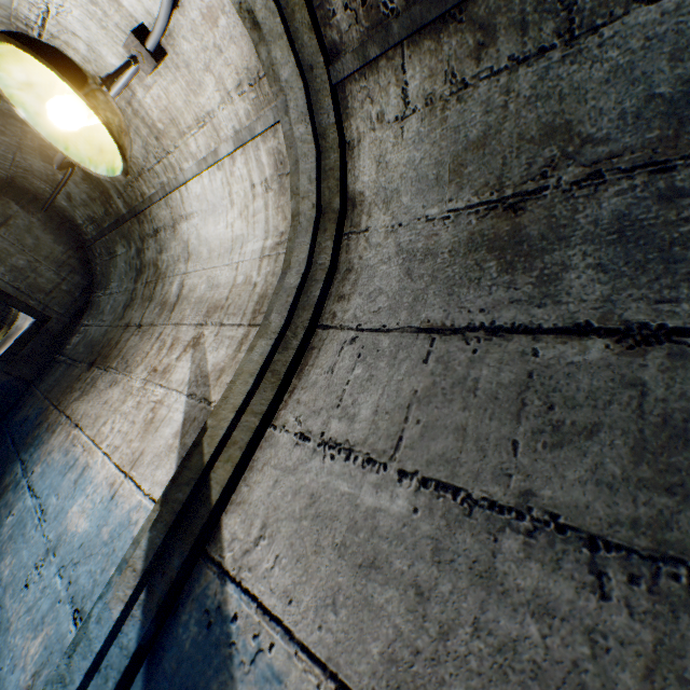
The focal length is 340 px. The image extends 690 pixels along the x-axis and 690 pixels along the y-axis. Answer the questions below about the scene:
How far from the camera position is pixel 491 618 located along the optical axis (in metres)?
0.48

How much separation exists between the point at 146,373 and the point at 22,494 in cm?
88

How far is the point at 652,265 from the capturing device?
0.59 m

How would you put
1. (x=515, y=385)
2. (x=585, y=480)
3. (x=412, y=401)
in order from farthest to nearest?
(x=412, y=401) → (x=515, y=385) → (x=585, y=480)

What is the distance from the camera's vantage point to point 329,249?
1144mm

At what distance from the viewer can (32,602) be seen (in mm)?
1144

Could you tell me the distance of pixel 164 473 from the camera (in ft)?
3.74

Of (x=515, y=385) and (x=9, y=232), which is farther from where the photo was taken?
(x=9, y=232)

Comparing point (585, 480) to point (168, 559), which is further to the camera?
point (168, 559)

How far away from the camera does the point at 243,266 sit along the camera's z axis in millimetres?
1582

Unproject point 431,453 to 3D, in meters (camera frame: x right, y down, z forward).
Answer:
(0.17, 0.21, 0.67)

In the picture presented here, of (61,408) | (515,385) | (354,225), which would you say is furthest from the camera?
(61,408)

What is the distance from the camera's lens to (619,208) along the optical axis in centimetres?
66

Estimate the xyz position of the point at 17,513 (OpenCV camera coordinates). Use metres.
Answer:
(-1.56, 0.80, 1.64)

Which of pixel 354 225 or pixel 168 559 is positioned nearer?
pixel 168 559

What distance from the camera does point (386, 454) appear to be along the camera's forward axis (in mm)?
720

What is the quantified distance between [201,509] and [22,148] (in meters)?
3.12

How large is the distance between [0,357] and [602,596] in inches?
174

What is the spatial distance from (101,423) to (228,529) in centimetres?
125

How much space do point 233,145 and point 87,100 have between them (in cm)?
56

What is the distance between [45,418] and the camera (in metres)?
2.30

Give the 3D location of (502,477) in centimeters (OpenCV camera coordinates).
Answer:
(26, 22, 57)

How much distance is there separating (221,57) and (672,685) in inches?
75.7
